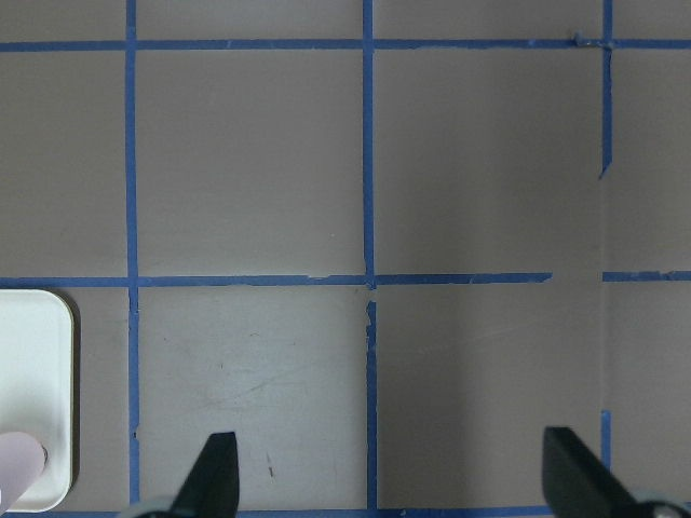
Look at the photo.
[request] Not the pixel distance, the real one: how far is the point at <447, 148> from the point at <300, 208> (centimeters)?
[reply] 16.2
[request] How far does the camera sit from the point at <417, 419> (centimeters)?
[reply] 51.2
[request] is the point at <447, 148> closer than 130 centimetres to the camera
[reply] Yes
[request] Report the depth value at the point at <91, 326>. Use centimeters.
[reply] 50.6
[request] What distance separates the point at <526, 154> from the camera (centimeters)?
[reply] 51.1
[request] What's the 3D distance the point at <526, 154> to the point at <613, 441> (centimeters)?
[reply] 30.9
